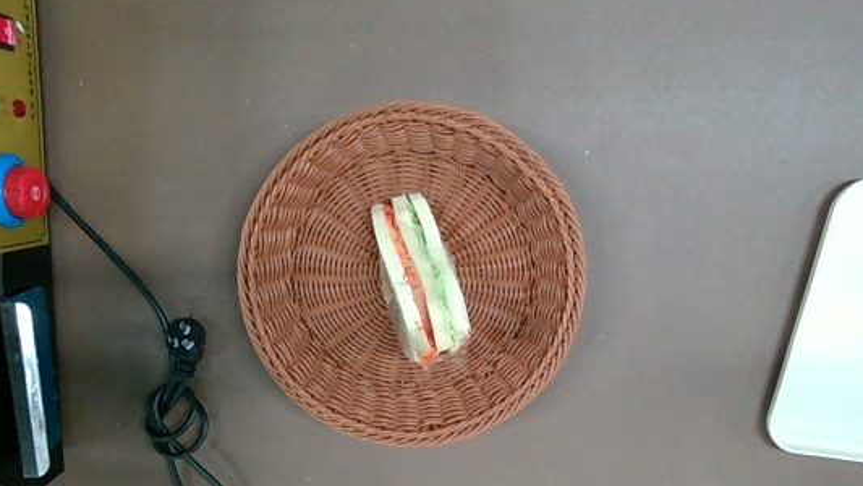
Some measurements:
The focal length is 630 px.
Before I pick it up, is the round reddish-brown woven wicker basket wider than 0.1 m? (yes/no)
yes
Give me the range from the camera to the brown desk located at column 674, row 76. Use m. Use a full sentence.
Seen from the camera, the brown desk lies at a depth of 0.537 m.
